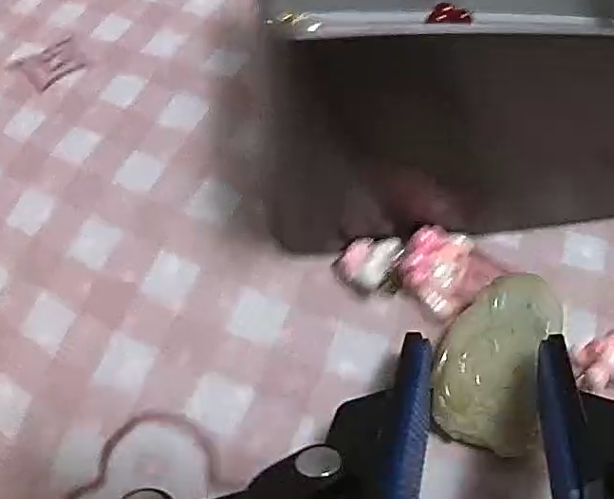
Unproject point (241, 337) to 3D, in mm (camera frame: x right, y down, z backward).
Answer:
(-16, 20, -134)

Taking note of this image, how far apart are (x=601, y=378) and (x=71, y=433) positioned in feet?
0.403

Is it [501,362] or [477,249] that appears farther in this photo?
[477,249]

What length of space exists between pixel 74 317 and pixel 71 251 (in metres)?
0.018

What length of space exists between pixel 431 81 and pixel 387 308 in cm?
5.9

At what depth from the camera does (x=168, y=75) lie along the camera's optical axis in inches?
7.00

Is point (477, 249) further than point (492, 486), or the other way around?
point (477, 249)

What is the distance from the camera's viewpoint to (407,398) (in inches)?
3.90

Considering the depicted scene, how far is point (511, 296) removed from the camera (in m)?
0.127

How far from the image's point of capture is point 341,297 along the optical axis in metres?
0.139

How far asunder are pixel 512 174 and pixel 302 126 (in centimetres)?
5.1

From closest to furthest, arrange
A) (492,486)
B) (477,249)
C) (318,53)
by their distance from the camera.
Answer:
(318,53) < (492,486) < (477,249)

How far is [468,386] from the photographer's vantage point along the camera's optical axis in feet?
0.386

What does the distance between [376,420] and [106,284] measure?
0.258ft

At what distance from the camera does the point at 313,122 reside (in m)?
0.105

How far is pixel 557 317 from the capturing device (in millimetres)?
126

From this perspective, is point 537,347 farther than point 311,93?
Yes

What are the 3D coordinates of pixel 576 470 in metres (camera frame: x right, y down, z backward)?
(0.037, 0.033, -0.075)

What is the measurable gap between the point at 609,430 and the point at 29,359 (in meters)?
0.126

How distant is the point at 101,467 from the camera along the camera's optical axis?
0.118 m

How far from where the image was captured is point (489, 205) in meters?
0.135

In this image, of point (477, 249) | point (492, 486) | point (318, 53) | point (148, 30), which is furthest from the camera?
point (148, 30)

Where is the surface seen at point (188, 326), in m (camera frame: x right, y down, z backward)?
(-0.028, 0.018, -0.135)
